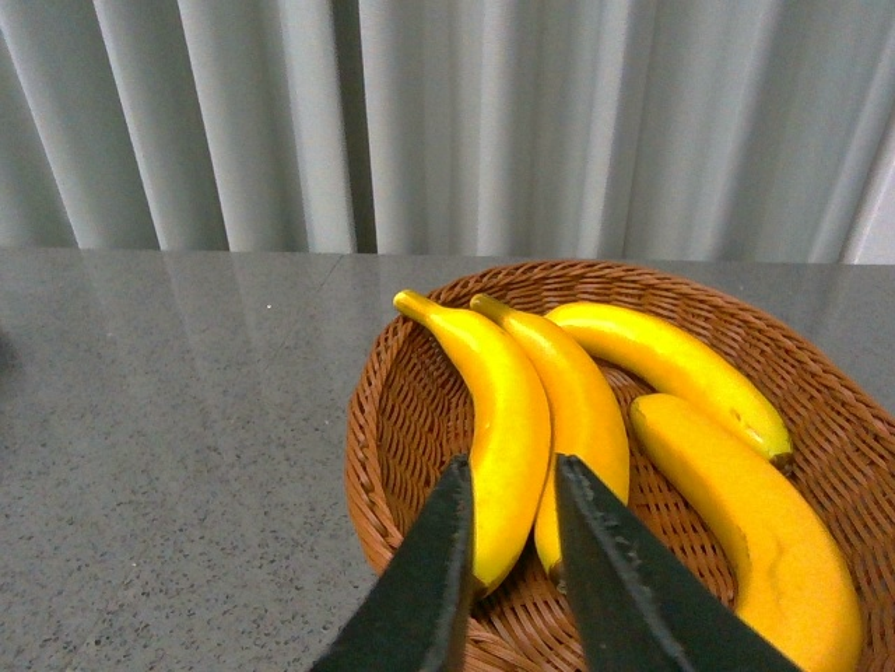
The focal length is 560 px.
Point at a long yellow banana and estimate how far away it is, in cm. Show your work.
Position in the image: (632, 339)
Opposite edges: (572, 302), (787, 433)
Size in the image = √((787 - 572)² + (433 - 302)²) = 252 px
True size ≈ 16.3 cm
Distance from the camera = focal length × true size / size in the image = 560 × 16.3 / 252 = 36.2 cm
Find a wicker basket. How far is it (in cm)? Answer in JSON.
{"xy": [411, 405], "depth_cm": 32.1}
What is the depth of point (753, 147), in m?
0.58
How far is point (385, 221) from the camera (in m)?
0.63
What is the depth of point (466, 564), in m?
0.07
